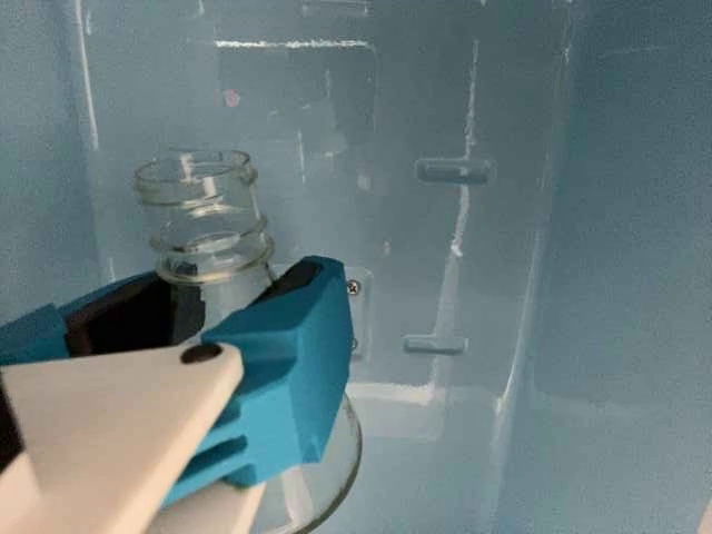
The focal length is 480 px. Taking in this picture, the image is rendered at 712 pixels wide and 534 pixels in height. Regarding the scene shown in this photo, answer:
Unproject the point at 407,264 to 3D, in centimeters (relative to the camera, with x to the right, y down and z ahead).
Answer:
(2.3, -0.2, 20.1)

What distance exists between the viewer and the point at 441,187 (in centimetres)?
19.1

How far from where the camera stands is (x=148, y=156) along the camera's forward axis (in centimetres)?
19.5

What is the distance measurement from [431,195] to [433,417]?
0.330 feet

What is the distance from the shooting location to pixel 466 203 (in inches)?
7.55

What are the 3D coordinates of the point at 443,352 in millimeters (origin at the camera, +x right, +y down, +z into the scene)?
(40, 37, 212)

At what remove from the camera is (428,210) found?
0.635 ft

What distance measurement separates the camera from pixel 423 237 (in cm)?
19.7

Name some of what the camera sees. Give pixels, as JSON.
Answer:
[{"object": "clear glass flask", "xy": [205, 205]}]

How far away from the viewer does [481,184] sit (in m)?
0.19

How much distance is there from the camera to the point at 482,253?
0.20 metres

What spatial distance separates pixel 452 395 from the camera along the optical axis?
0.22 metres
